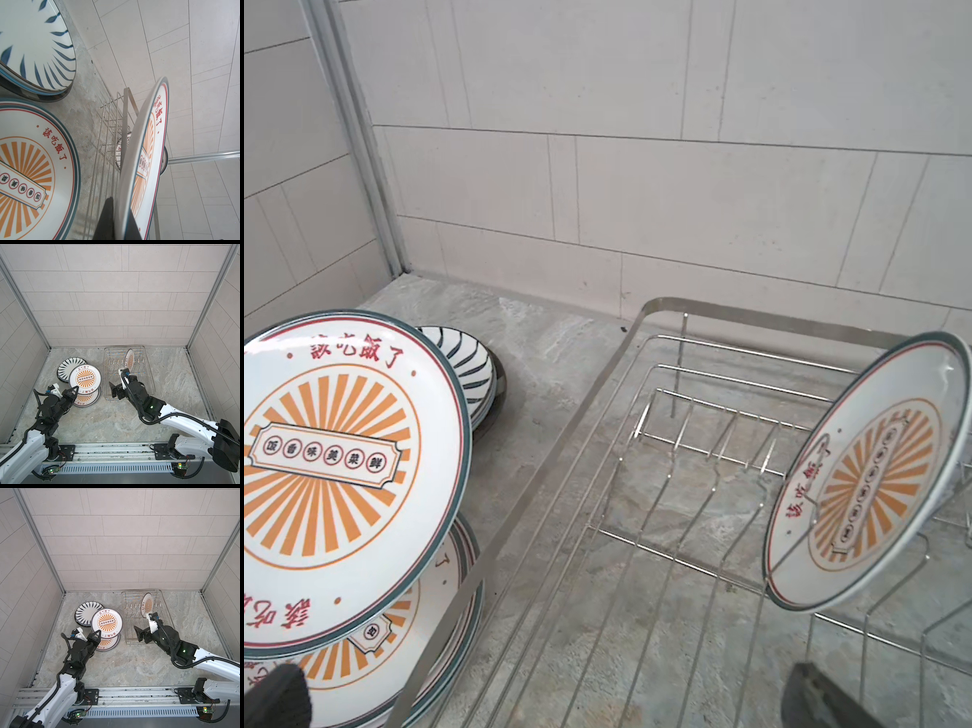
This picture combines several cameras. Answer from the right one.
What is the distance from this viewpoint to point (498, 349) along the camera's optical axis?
1.985 feet

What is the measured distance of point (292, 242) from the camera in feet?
2.105

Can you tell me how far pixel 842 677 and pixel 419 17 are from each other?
2.394 ft

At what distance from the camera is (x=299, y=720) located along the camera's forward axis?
7.6cm

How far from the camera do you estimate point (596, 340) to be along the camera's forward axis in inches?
24.17

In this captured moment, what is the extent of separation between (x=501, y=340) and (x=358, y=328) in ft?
1.124

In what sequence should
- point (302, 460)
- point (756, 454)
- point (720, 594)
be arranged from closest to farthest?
point (302, 460) < point (720, 594) < point (756, 454)

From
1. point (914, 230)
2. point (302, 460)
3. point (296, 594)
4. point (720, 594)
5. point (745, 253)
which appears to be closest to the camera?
point (296, 594)

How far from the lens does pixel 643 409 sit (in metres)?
0.521

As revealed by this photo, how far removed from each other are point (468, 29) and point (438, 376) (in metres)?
0.481

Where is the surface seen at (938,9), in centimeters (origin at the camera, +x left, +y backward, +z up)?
(-23.4, -42.7, 23.8)

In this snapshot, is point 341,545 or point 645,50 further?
point 645,50

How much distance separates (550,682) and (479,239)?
1.892ft

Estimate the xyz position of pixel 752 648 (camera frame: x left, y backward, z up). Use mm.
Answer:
(-95, -335, -181)

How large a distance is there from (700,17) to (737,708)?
1.703ft

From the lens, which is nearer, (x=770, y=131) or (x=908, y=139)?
(x=908, y=139)

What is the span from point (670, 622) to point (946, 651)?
0.175m

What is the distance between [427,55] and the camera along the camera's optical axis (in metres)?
0.609

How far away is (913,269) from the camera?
522mm

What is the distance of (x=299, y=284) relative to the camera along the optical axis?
2.174 ft

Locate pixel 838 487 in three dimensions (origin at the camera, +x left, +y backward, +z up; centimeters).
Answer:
(-15.3, -35.6, -8.1)

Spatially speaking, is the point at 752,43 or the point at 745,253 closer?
the point at 752,43

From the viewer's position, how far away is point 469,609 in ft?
1.061
